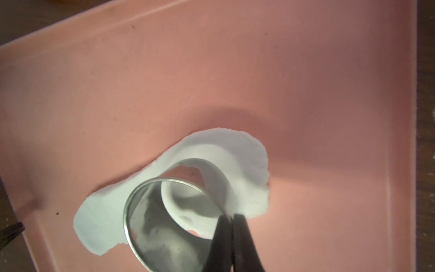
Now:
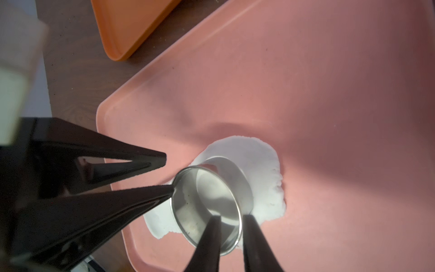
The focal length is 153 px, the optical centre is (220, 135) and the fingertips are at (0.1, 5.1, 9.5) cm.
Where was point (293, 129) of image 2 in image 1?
[284, 126]
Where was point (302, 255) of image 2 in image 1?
[279, 246]
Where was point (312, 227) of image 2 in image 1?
[291, 220]
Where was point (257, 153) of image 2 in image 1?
[246, 149]
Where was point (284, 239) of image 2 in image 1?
[263, 233]
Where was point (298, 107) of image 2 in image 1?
[291, 104]
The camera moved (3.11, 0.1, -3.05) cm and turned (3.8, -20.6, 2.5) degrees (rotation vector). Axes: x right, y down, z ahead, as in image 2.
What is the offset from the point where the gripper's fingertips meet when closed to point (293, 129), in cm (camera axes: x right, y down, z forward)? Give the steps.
Same point in image 1: (284, 126)
Lens distortion: small
Corrected for the turn = (284, 126) rotated by (-3.8, 20.6, -2.5) degrees = (363, 130)
Shift in x = 363 - 293 = 70 px
Pixels from centre = 363 - 220 = 143 px
Depth = (focal length * move right - pixels from centre * move ahead) / shift = (153 * 3.11 - 143 * (-3.05)) / 70 = (475.83 - (-436.15)) / 70 = 911.98 / 70 = 13.0 cm
Right of the camera = (x - centre x) * depth / focal length = (293 - 220) * 13.0 / 153 = 6.2 cm
Down from the camera = (y - centre y) * depth / focal length = (129 - 135) * 13.0 / 153 = -0.5 cm
From the fingertips = (right, down, depth) - fingertips = (6.2, -0.5, 13.0) - (0.1, 5.1, 9.5) = (6.1, -5.6, 3.5) cm
Would the fingertips close on that exact spot? no
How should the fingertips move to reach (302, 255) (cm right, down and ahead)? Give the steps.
Same point in image 1: (279, 246)
Lens distortion: small
Corrected for the turn = (279, 246) rotated by (-3.8, 20.6, -2.5) degrees = (371, 291)
Shift in x = 371 - 302 = 69 px
Pixels from centre = 371 - 220 = 151 px
Depth = (focal length * move right - pixels from centre * move ahead) / shift = (153 * 3.11 - 151 * (-3.05)) / 69 = (475.83 - (-460.55)) / 69 = 936.38 / 69 = 13.6 cm
Right of the camera ≈ 7.3 cm
Down from the camera ≈ 10.0 cm
From the fingertips = (right, down, depth) - fingertips = (7.3, 10.0, 13.6) - (0.1, 5.1, 9.5) = (7.2, 4.9, 4.1) cm
Would the fingertips close on that exact spot? no
